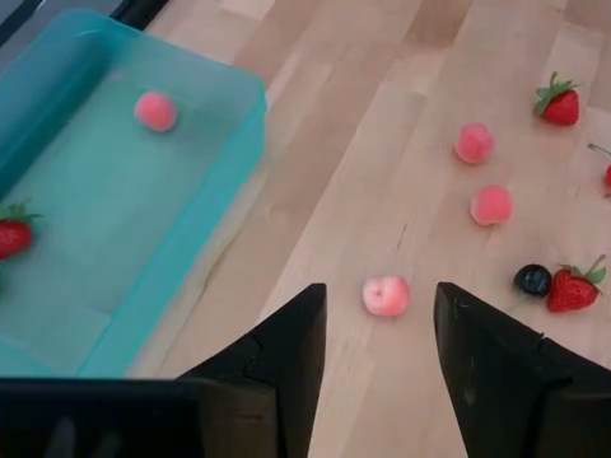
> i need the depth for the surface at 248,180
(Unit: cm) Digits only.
35.7
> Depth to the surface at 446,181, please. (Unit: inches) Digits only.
13.7
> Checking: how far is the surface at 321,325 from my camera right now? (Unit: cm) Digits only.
9.1
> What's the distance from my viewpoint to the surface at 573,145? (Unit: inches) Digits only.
14.0
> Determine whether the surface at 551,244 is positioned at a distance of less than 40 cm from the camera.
yes
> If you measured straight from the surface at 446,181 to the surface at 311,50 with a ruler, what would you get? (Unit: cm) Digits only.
18.8
